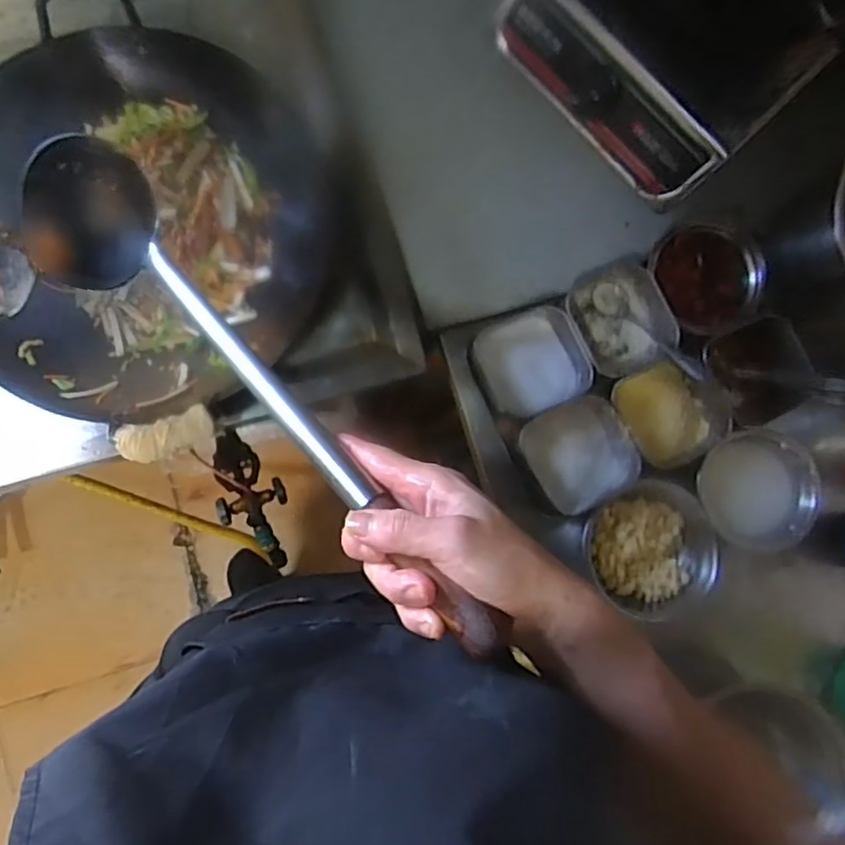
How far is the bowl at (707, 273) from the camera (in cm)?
71.0
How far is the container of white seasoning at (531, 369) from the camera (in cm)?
70.1
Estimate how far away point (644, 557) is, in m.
0.664
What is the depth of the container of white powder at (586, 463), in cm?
68.5
